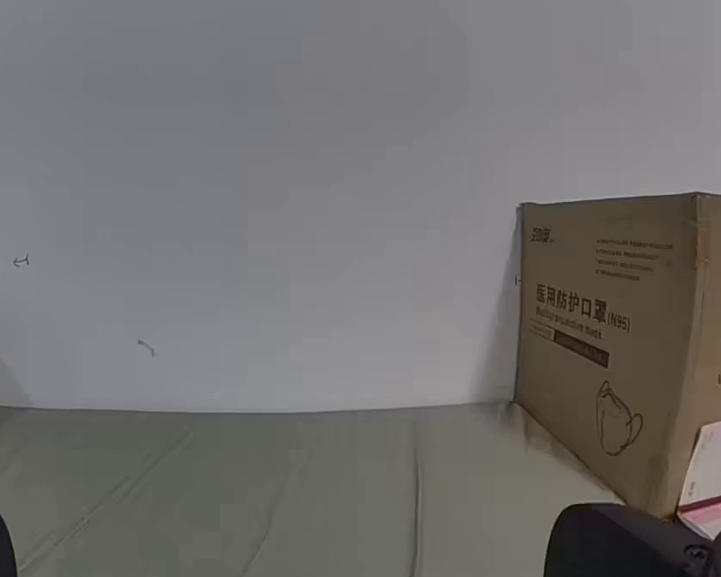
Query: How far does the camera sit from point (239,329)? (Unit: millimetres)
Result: 1120 millimeters
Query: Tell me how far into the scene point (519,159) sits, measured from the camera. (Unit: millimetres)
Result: 1165 millimeters
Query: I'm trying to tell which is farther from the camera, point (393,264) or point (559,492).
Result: Point (393,264)
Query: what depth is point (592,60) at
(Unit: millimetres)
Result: 1158 millimeters
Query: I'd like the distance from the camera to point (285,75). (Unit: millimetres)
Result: 1067 millimeters
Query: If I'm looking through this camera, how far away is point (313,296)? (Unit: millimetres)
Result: 1137 millimeters
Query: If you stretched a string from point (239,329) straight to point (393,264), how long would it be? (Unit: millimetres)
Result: 394 millimeters
